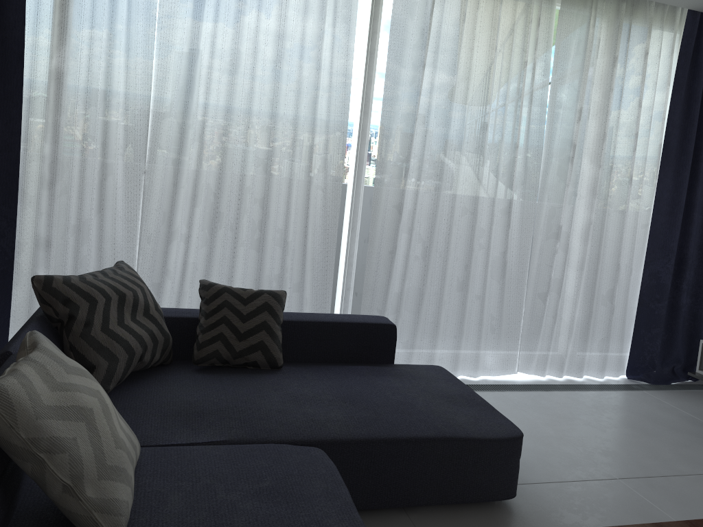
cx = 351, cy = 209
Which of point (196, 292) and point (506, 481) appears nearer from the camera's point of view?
point (506, 481)

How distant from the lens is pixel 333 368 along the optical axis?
2.83 metres

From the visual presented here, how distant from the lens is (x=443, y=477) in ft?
7.39

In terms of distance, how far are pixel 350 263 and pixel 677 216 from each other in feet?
7.60

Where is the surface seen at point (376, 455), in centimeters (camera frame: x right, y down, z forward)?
(9, 88, 217)

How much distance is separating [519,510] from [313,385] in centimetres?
94

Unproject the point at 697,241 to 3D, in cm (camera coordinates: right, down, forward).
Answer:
(245, 23, 430)

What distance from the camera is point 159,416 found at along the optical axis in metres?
2.11

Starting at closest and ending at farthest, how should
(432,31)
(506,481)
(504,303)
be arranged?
(506,481) → (432,31) → (504,303)

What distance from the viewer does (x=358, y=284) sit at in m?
3.86

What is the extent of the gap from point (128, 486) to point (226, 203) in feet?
6.81

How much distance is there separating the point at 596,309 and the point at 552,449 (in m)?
1.48

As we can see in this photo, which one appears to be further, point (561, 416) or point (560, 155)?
point (560, 155)

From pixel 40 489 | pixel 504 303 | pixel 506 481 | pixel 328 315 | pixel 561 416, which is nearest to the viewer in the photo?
pixel 40 489

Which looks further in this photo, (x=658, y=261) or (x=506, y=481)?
(x=658, y=261)

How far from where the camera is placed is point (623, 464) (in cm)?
285

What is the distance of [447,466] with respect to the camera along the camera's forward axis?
7.40 ft

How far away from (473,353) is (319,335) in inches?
53.1

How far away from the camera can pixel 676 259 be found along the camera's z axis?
14.1ft

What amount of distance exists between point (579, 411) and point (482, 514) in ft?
4.80

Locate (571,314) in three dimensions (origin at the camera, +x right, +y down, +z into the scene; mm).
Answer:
(1465, 701, 4038)

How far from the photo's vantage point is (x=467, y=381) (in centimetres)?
384

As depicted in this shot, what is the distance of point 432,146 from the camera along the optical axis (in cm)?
372
